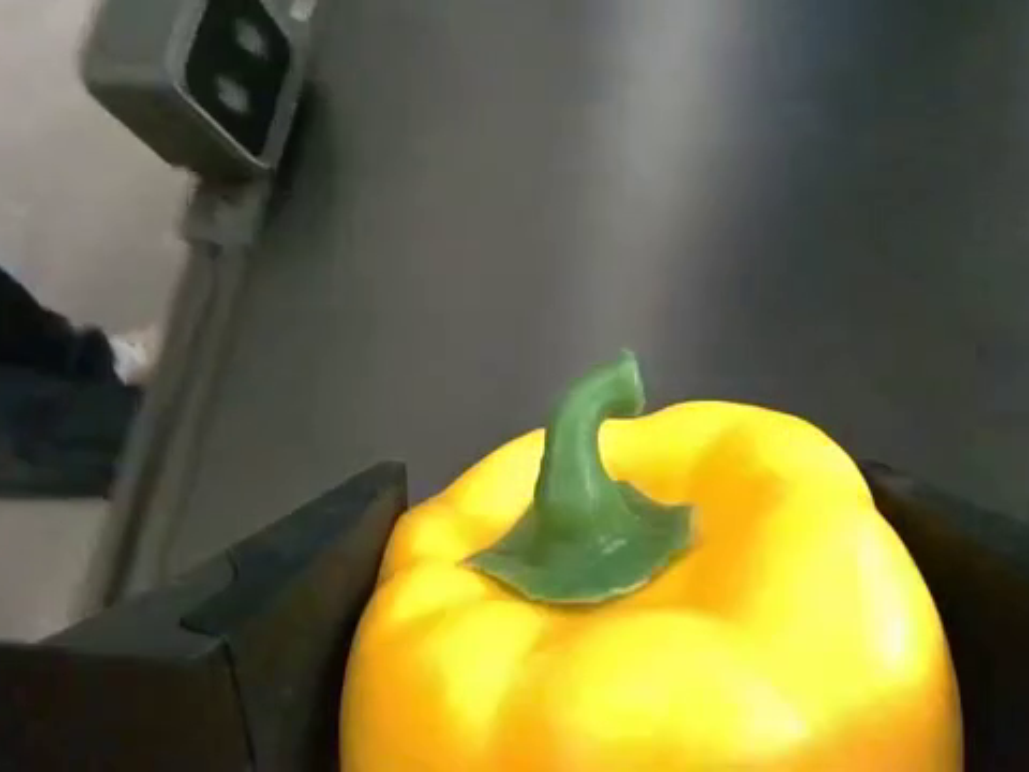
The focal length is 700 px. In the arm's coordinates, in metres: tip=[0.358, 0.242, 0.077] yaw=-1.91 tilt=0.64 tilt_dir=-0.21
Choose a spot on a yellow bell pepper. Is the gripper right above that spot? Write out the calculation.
Yellow bell pepper: at (652, 588)
Going straight down, the gripper lands at: (649, 505)
Offset right in the picture ≈ 0.001 m
Offset up in the picture ≈ -0.011 m
Picture right, in the arm's axes = (cos(yaw), sin(yaw)) = (cos(-1.91), sin(-1.91)) = (-0.333, -0.943)
Picture up, in the arm's axes = (-sin(yaw), cos(yaw)) = (0.943, -0.333)
Move = offset right * picture right + offset up * picture up = 0.001 * (-0.333, -0.943) + (-0.011) * (0.943, -0.333) = (-0.011, 0.003) m
Target = tip + move = (0.358, 0.242) + (-0.011, 0.003) = (0.347, 0.245) m
Length of the move = sqrt((-0.011)^2 + 0.003^2) = 0.011 m
Lined up (within 0.02 m)? 0.011 < 0.02, so yes
